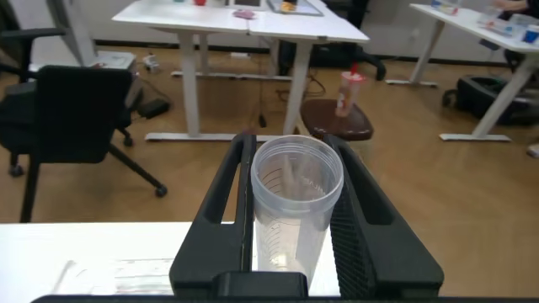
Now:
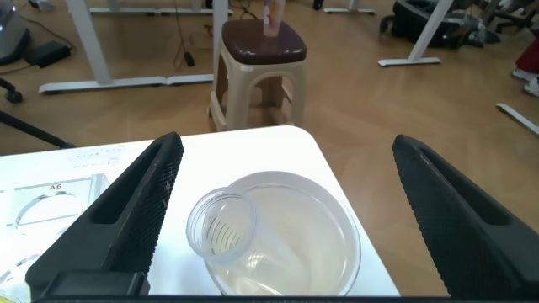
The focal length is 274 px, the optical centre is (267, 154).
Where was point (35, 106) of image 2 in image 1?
[141, 150]
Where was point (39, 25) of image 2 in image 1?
[149, 84]
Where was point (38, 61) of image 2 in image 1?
[147, 114]
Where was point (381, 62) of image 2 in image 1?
[442, 136]
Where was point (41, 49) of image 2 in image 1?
[150, 103]
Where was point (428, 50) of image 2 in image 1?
[495, 128]
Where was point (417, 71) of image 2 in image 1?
[482, 148]
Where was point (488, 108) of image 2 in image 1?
out of view
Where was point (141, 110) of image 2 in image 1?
[220, 162]
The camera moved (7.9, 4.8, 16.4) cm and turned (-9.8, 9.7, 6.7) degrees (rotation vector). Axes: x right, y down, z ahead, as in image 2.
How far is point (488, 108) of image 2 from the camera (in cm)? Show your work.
Same point in image 1: out of view, so can't triangulate
Depth ≈ 177.7 cm
